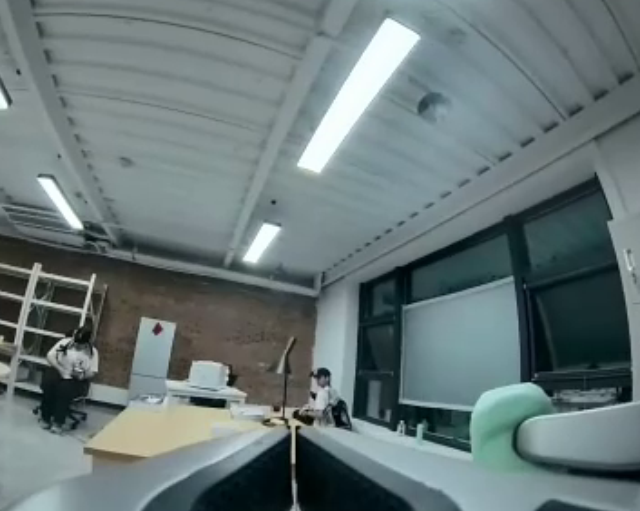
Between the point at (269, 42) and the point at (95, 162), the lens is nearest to the point at (269, 42).
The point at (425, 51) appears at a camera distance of 1.51 m.
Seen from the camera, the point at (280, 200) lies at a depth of 3.14 m.
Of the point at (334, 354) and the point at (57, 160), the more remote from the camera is the point at (334, 354).
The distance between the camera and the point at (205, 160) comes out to 2.52 m.
